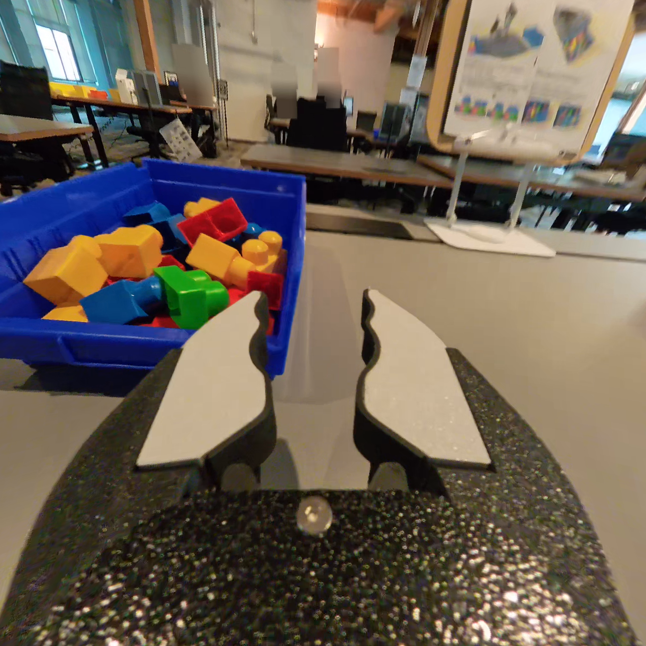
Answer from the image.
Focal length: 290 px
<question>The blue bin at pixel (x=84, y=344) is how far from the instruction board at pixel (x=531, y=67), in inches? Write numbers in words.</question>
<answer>thirty inches</answer>
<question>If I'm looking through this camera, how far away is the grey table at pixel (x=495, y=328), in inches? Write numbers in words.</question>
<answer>thirteen inches</answer>
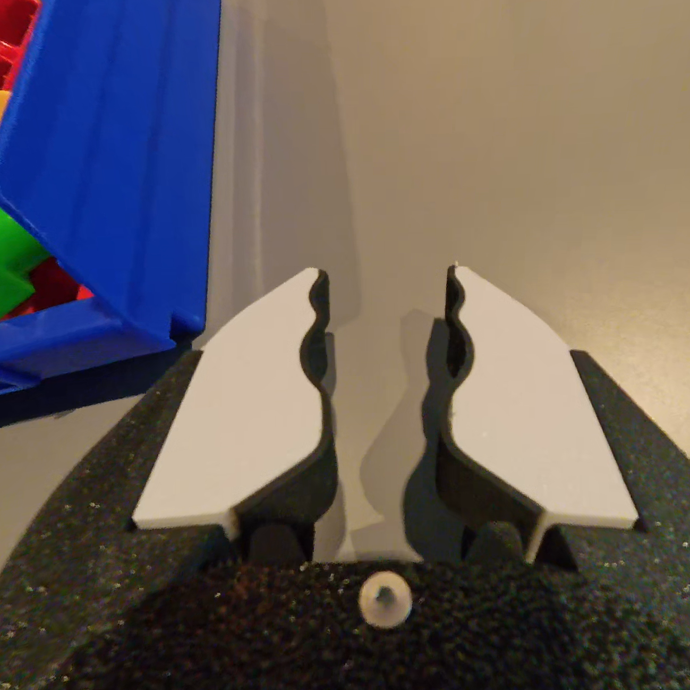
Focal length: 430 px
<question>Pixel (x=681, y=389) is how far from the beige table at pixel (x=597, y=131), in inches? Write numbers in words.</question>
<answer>four inches</answer>
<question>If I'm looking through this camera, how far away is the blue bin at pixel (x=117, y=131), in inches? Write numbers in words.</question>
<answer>six inches</answer>
